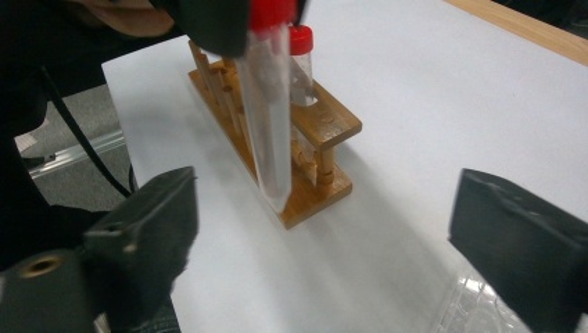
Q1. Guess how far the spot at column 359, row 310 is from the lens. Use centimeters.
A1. About 20.8 centimeters

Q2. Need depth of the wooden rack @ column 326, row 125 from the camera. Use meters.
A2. About 0.201 meters

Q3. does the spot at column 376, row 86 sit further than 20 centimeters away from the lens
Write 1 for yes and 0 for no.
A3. 1

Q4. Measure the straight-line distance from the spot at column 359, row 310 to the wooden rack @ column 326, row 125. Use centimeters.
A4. About 12.9 centimeters

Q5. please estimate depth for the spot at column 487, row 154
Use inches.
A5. About 11.2 inches

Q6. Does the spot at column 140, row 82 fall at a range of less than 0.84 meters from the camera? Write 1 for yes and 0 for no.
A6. 1

